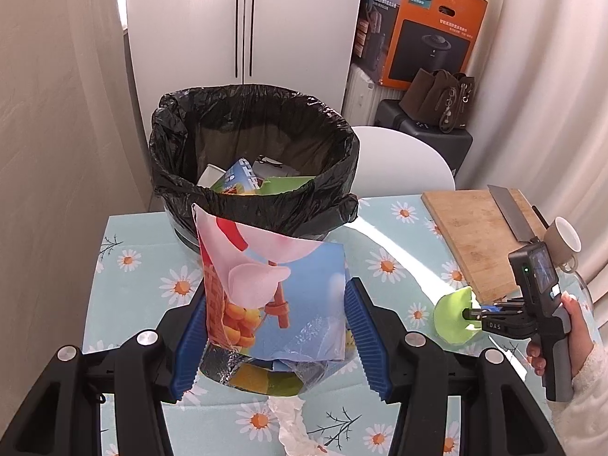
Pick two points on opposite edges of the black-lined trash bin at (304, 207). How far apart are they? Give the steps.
Physical size ≈ 20.4 cm
Opposite edges: (151, 173), (358, 154)
Size in the image = √((358 - 151)² + (173 - 154)²) = 208 px
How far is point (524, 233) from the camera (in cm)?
44.9
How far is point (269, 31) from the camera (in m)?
1.035
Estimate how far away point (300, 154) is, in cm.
43.3
